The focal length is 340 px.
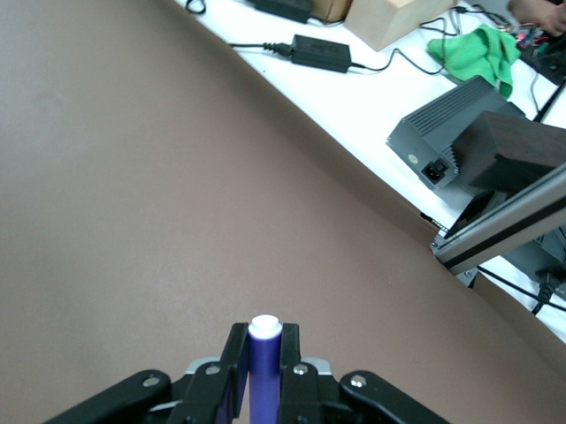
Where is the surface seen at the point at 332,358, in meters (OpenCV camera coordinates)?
(0.050, 0.155, 0.371)

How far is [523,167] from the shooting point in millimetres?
422

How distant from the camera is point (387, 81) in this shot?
628mm

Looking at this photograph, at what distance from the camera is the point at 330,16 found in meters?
0.649

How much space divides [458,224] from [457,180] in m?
0.074

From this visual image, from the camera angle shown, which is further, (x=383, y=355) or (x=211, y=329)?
(x=383, y=355)

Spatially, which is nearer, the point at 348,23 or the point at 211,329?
the point at 211,329

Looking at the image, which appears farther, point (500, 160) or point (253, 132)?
point (253, 132)

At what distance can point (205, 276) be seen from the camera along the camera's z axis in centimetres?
38.3

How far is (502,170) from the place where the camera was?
42.8cm

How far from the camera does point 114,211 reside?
0.394 meters

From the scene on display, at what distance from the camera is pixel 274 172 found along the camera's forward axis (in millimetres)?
468

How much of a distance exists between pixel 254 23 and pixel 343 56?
174 millimetres

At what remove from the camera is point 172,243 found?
39.2 cm

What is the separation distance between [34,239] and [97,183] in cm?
8.9

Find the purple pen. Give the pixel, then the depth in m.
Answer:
(264, 371), 0.148 m

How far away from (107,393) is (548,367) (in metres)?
0.510

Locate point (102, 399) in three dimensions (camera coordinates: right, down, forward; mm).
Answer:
(-55, 55, 101)
